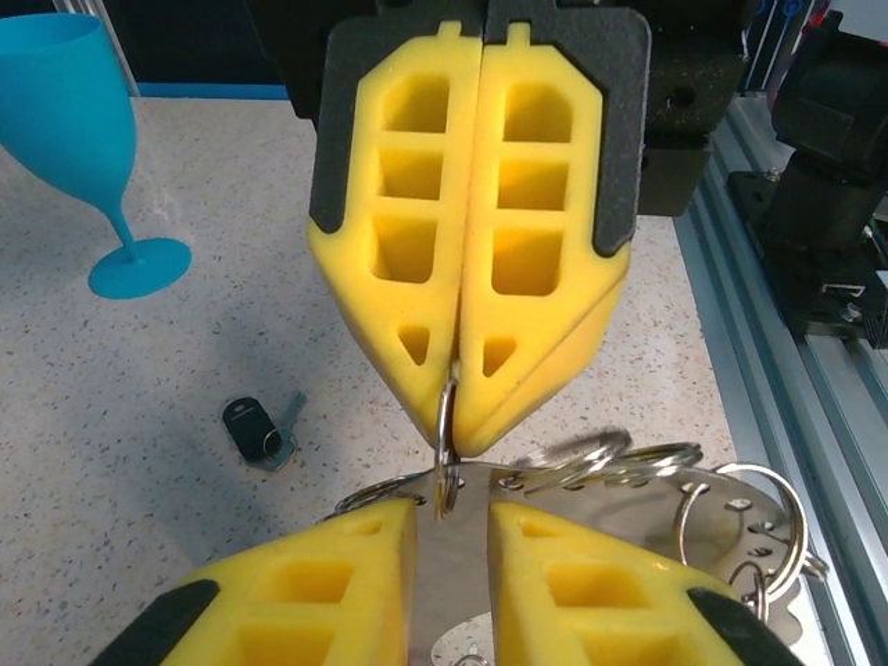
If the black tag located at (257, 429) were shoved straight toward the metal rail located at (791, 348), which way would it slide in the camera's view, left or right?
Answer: right
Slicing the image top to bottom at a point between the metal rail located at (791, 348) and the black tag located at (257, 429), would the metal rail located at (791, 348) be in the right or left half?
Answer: right
